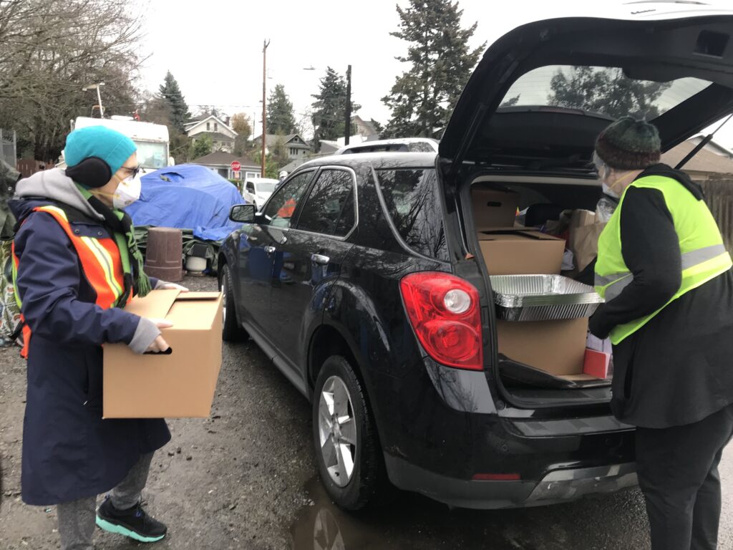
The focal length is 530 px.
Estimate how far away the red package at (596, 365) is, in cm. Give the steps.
Endpoints: (597, 350), (597, 378)
Real size ≈ 14.4 cm
Apparent size = 378 - 350 = 28 px
Depth = focal length * real size / apparent size = 530 * 14.4 / 28 = 272.6 cm
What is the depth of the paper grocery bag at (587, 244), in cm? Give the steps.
Endpoints: (590, 211), (577, 270)
Real size ≈ 37.1 cm
Apparent size = sqrt((590 - 577)^2 + (270 - 211)^2) = 60 px
Depth = focal length * real size / apparent size = 530 * 37.1 / 60 = 327.7 cm
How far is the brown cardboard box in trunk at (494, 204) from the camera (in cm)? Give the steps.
Endpoints: (472, 207), (518, 207)
Real size ≈ 27.5 cm
Apparent size = 518 - 472 = 46 px
Depth = focal length * real size / apparent size = 530 * 27.5 / 46 = 316.8 cm
